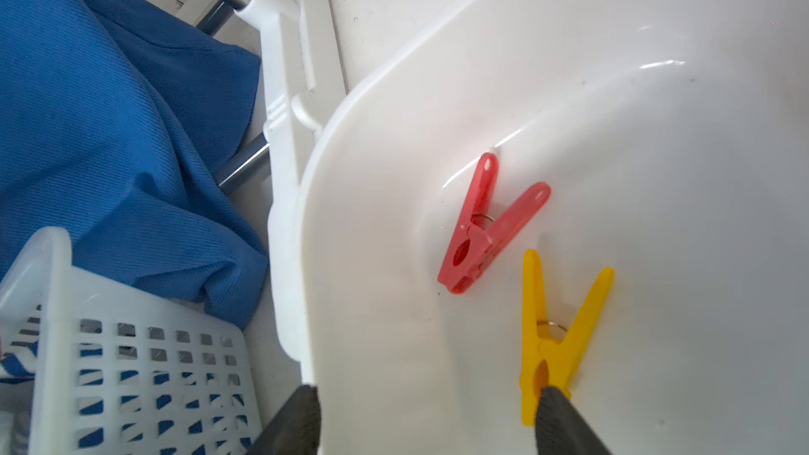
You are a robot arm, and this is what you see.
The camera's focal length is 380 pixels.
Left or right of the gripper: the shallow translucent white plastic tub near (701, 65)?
right
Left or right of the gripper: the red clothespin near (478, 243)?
right
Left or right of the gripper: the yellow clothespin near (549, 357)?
right
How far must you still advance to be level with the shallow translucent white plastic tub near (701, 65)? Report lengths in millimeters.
approximately 72 mm
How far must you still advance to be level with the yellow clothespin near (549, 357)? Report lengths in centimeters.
approximately 2.9 cm
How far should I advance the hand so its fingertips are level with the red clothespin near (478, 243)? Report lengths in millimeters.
approximately 65 mm
